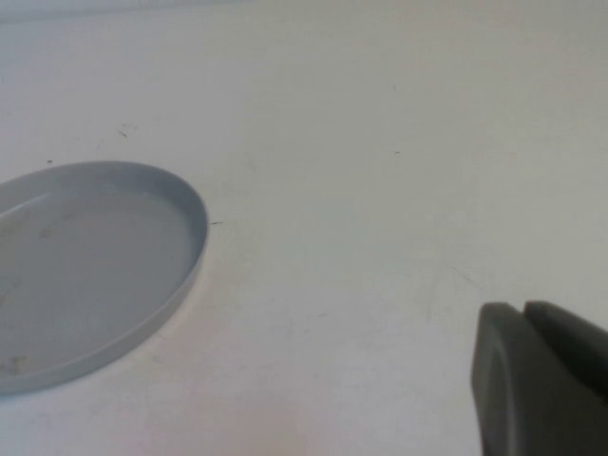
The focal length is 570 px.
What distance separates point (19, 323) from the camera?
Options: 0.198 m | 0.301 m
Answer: 0.301 m
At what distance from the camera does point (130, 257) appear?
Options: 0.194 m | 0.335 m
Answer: 0.335 m
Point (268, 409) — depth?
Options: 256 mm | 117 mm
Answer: 256 mm
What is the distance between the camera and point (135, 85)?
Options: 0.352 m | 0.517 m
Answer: 0.517 m
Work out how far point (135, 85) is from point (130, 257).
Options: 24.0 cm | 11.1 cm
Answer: 24.0 cm
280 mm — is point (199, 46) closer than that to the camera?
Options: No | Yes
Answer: No
